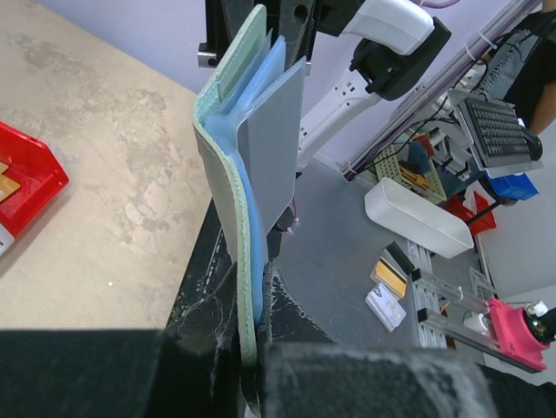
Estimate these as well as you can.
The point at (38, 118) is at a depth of 60.3 cm.
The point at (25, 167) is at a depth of 52.7 cm.
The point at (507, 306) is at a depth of 97.0 cm.
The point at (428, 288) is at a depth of 90.4 cm.
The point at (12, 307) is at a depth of 43.8 cm.
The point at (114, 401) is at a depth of 2.9 cm.
